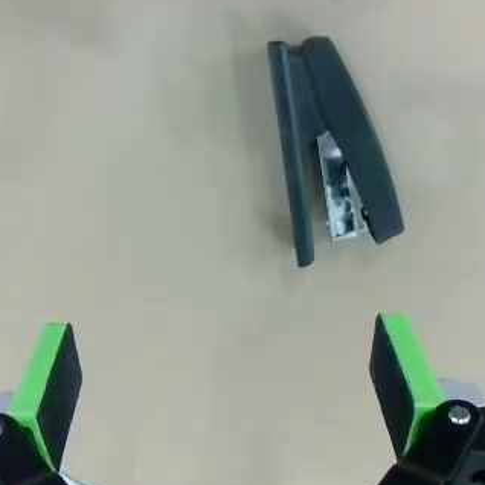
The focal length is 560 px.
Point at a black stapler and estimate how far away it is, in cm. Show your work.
Location: (324, 116)
Opposite edges: (316, 37), (349, 237)
Span in the image = sqrt((349 - 316)**2 + (237 - 37)**2) = 203 px
Real span ~ 10.7 cm
Depth = focal length * real span / span in the image = 560 * 10.7 / 203 = 29.5 cm
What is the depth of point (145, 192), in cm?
32.7
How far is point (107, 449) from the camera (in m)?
0.366
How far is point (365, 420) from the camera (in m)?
0.333
